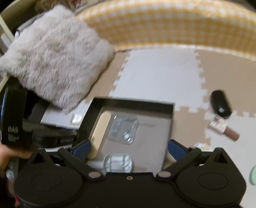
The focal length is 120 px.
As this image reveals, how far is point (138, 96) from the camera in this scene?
0.345 meters

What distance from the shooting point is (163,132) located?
26.6cm

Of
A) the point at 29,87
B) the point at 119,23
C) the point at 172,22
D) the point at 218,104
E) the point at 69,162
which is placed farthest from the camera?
the point at 119,23

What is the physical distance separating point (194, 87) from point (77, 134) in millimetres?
320

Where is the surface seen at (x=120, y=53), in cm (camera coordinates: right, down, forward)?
(-4.5, -26.3, 50.5)

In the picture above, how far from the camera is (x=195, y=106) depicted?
277 millimetres

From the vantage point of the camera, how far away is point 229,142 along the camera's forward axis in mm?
199

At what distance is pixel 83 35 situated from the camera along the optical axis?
0.348 metres

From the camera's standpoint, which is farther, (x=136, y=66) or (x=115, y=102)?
(x=136, y=66)

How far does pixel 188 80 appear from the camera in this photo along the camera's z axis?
32.3 centimetres

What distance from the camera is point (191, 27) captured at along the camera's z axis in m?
0.307

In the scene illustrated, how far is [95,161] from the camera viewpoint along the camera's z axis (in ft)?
0.850

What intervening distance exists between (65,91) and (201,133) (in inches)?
16.43

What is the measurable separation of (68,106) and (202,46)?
1.865 ft

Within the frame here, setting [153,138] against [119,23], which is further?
[119,23]

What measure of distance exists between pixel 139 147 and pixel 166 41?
424 mm

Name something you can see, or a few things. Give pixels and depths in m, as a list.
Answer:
- grey plastic bracket [117, 164]: 0.243 m

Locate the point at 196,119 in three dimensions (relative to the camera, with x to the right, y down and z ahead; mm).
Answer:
(161, 22, 258)
